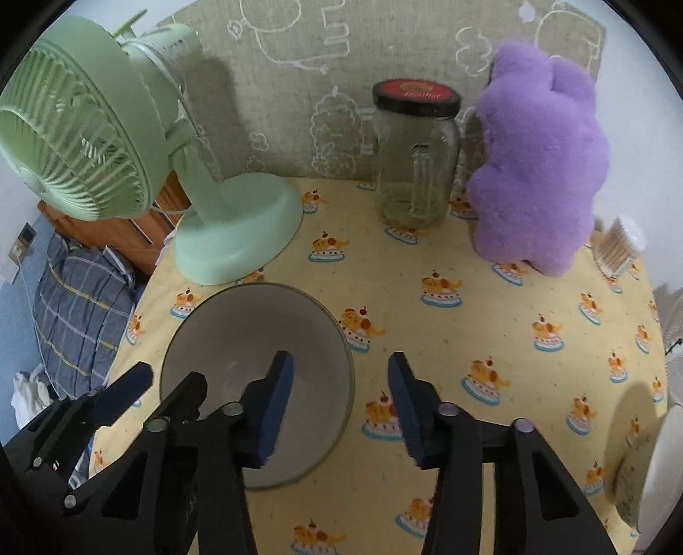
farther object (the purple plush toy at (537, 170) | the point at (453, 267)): the point at (453, 267)
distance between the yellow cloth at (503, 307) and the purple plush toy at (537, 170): 124 mm
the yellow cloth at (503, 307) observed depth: 205 mm
